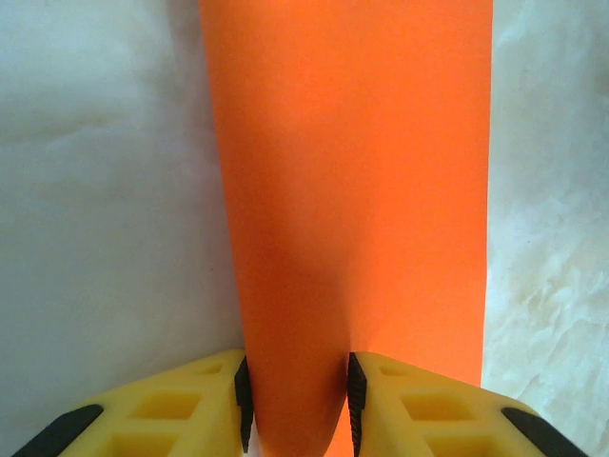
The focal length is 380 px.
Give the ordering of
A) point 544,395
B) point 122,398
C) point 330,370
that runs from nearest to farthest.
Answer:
point 122,398 → point 330,370 → point 544,395

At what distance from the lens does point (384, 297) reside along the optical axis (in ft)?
0.34

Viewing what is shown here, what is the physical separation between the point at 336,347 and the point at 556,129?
11.3 centimetres

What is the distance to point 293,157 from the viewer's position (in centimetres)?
7.6

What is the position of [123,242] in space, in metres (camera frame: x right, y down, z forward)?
(-0.036, 0.002, 0.076)

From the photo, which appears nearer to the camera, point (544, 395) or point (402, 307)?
point (402, 307)

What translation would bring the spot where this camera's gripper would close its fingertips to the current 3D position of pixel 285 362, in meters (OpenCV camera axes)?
(-0.004, -0.005, -0.011)

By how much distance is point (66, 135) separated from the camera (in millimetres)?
68

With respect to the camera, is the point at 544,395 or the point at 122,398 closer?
the point at 122,398

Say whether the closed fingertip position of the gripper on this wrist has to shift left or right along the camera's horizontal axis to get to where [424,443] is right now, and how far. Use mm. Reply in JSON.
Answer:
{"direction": "right", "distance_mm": 18}

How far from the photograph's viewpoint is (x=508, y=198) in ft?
0.42

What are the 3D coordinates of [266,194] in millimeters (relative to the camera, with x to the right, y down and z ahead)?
(-6, -7, 75)

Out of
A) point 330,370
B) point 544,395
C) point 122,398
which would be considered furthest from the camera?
point 544,395

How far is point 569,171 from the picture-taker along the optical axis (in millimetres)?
142

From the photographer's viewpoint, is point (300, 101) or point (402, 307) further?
point (402, 307)

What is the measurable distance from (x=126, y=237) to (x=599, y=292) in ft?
0.65

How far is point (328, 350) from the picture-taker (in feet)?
0.29

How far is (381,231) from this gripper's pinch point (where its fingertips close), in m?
0.04

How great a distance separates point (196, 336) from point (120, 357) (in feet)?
0.05

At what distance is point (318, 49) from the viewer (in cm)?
7.7

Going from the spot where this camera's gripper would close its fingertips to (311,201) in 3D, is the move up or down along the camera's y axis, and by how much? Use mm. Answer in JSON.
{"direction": "up", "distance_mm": 41}

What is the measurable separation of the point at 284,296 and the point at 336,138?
0.04 metres

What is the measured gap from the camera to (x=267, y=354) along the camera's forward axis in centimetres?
8.2

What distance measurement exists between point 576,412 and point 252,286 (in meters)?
0.20

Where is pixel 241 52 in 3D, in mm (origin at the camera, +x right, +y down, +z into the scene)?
(-10, -32, 67)

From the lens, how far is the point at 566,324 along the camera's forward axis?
163 millimetres
